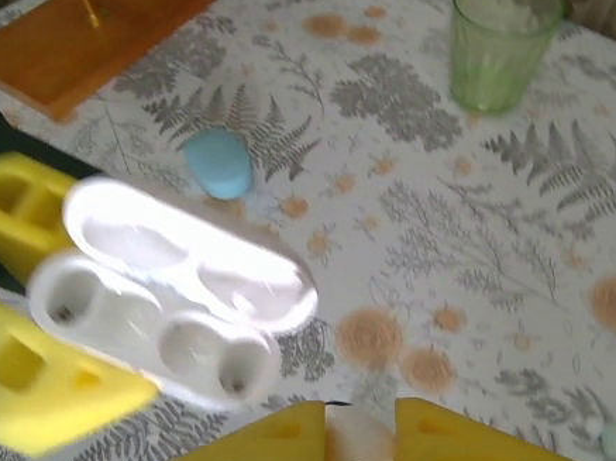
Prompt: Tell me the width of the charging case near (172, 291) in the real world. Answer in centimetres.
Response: About 5.3cm across.

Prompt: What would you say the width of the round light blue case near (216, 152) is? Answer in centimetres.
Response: Somewhere near 4.3cm.

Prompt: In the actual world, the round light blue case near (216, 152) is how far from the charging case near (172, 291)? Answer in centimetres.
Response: Somewhere around 29.1cm.

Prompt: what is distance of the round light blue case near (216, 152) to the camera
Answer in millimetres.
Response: It's roughly 407mm from the lens.

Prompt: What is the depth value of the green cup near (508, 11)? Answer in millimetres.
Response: The depth is 434mm.

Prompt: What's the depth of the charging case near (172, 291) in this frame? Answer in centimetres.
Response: Looks like 13.0cm.

